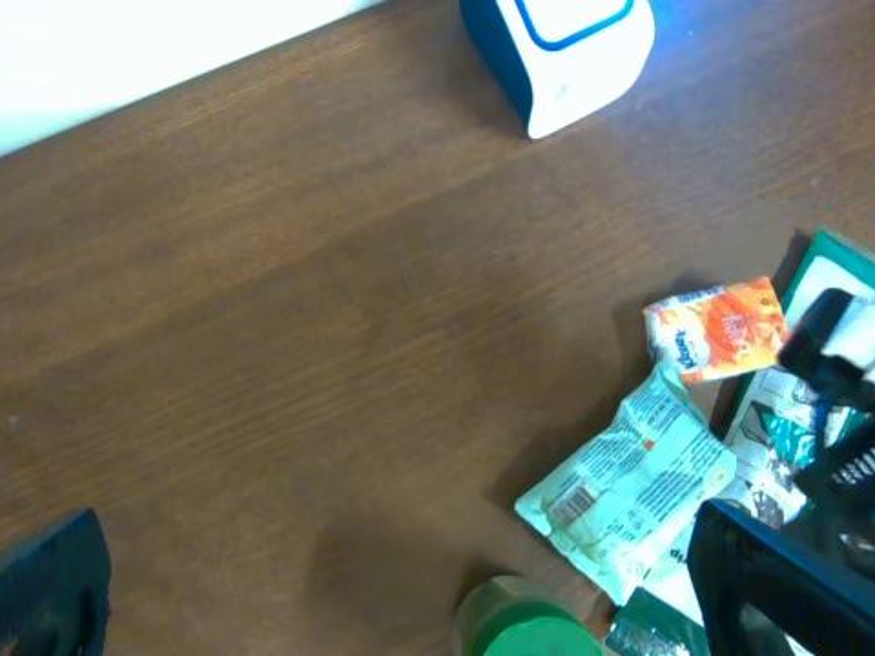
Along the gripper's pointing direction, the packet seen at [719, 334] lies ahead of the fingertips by two hundred fifty-three millimetres.
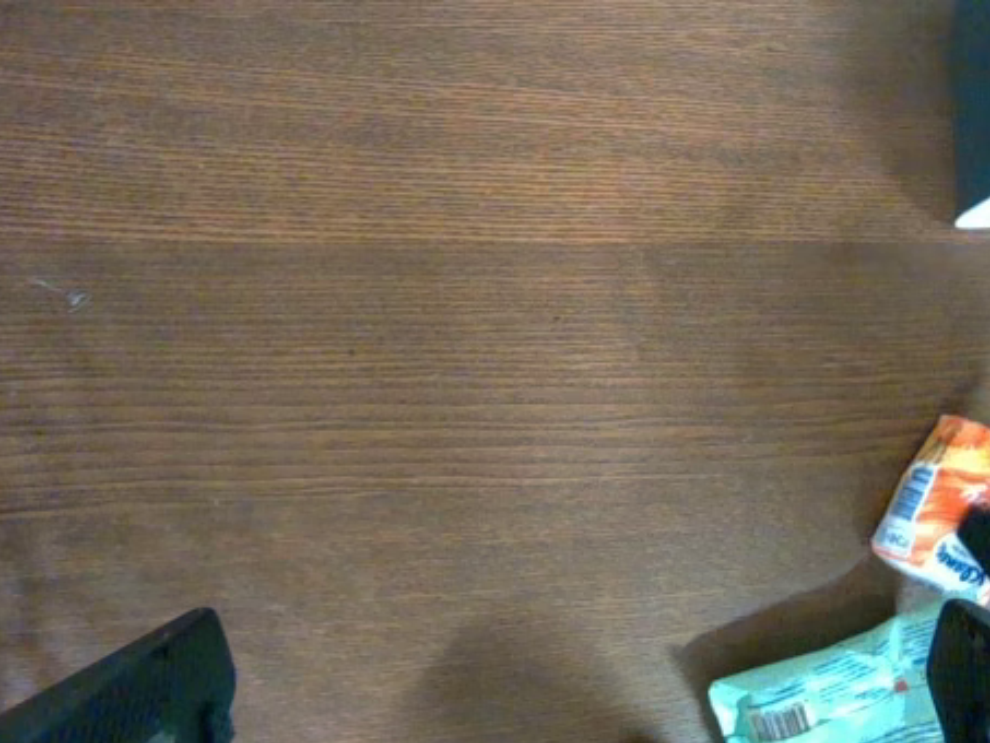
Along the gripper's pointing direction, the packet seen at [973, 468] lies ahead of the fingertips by two hundred millimetres.
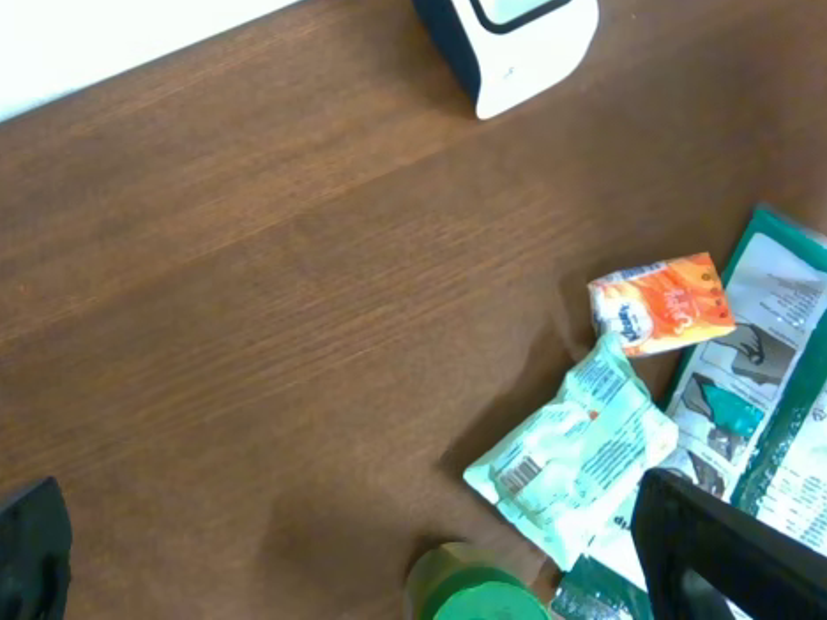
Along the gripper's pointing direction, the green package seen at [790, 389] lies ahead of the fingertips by two hundred thirty-three millimetres.
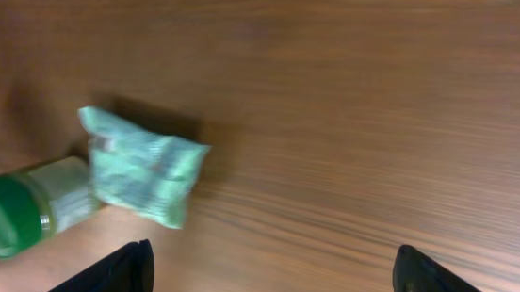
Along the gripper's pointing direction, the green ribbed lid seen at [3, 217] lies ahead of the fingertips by one hundred sixteen millimetres.
